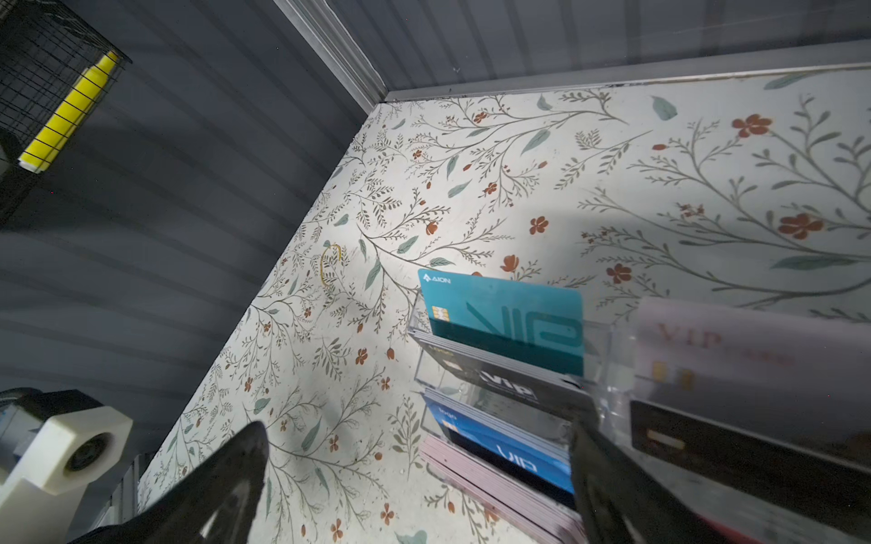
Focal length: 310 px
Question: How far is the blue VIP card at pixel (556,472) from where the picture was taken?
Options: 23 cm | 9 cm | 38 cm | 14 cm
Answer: 14 cm

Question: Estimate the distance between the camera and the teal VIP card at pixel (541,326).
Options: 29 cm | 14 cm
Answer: 14 cm

